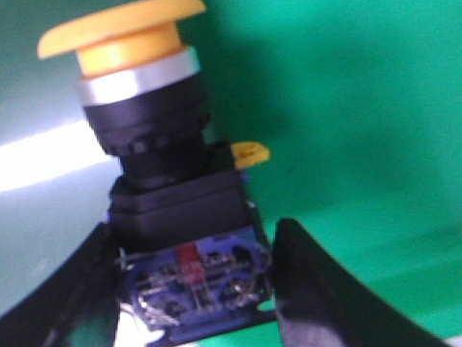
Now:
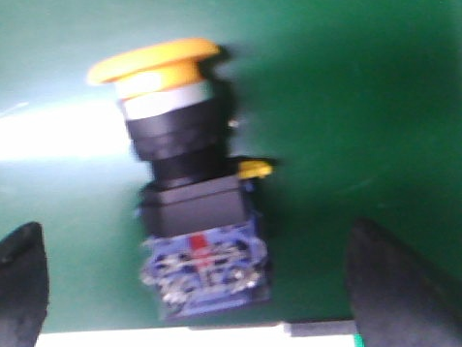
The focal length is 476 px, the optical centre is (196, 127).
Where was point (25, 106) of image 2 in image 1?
out of view
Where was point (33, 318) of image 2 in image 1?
on the gripper
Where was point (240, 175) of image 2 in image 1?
moved
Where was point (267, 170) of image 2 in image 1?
moved
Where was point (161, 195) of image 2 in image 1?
moved
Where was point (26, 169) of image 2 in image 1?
out of view
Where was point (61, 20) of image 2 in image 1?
out of view
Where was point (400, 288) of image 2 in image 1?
on the gripper
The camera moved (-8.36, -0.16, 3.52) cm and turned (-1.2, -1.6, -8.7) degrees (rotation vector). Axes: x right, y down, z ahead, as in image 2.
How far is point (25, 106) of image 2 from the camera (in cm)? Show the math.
Match in image 1: out of view, so can't triangulate
Estimated depth ≈ 17.0 cm
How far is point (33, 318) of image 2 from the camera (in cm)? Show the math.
Match in image 1: it moves with the camera, so can't triangulate
Estimated depth ≈ 10.3 cm
